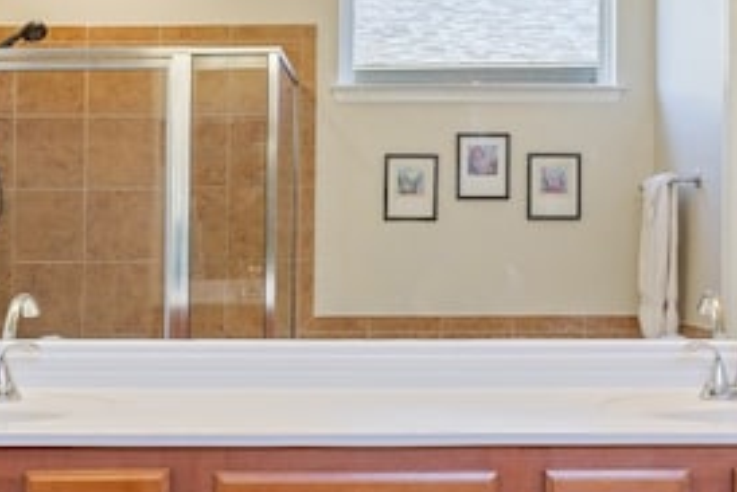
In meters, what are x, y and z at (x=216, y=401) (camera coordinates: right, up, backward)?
(-0.28, -0.28, -2.08)

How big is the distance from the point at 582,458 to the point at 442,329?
598 millimetres

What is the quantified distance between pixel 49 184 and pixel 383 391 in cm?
77

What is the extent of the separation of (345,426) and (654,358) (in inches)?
31.6

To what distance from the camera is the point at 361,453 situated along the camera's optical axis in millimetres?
1723

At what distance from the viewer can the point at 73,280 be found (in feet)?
7.47

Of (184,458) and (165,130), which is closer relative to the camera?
(184,458)

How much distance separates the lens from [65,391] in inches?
88.3

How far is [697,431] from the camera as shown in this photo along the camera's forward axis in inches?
68.4

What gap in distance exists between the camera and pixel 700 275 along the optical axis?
2.30 meters

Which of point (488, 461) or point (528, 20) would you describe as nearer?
point (488, 461)

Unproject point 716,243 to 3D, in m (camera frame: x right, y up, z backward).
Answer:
(0.69, 0.00, -2.31)

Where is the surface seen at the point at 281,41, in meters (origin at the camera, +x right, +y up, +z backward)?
(-0.17, 0.41, -2.30)

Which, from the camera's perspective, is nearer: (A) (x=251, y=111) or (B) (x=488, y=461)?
(B) (x=488, y=461)

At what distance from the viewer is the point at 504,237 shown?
90.1 inches

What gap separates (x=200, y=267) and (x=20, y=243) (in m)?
0.36

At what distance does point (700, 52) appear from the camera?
91.3 inches

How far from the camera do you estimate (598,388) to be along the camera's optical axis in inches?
88.9

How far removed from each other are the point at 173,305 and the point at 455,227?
580 mm

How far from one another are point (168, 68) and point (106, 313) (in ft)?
1.64

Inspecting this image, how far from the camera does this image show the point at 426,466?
67.8 inches
